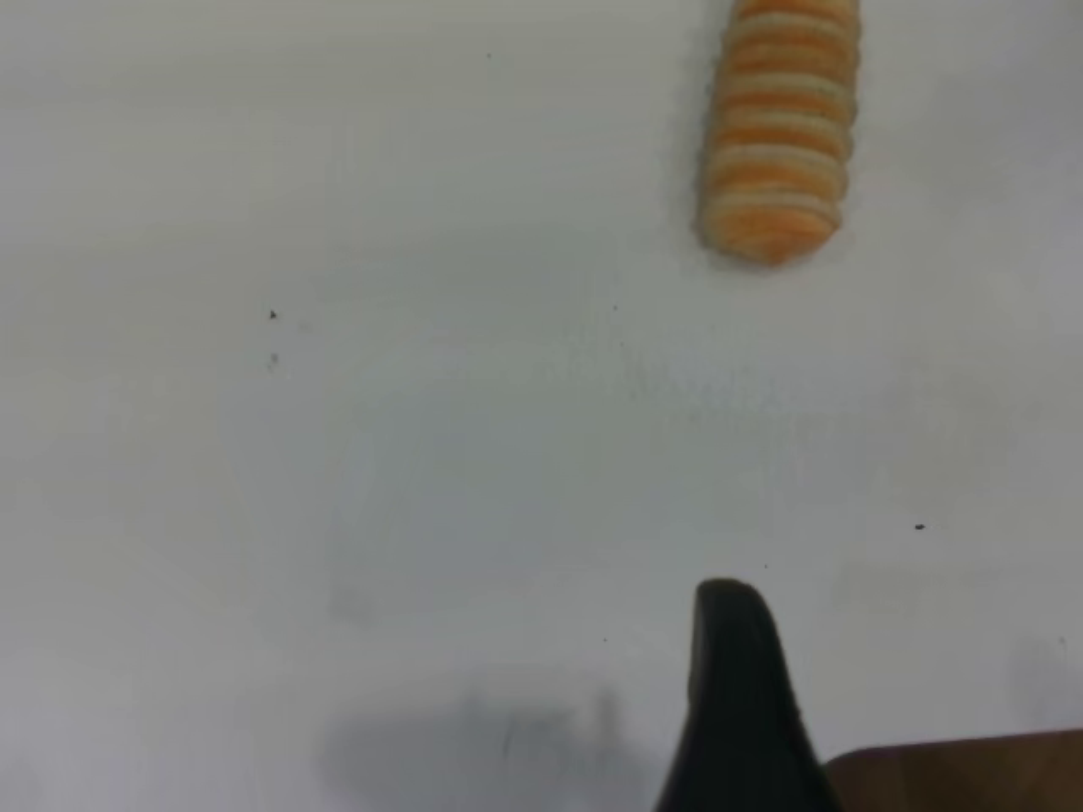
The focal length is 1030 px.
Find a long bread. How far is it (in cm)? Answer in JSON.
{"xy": [777, 124], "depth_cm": 45.0}
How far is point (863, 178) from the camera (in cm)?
49.0
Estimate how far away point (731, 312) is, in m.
0.472
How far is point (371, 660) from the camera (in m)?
0.429
